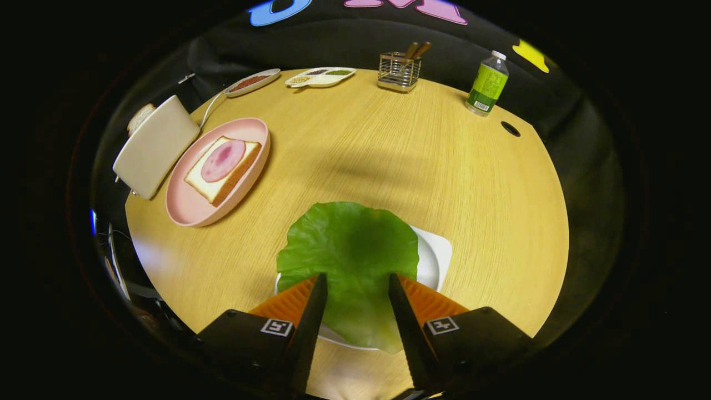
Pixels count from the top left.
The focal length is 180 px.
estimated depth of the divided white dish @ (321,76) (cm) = 33.4
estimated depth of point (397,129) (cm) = 25.0
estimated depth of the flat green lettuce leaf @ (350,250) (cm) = 15.6
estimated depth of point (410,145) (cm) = 23.4
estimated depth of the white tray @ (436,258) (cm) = 15.5
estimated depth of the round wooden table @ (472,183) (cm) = 20.7
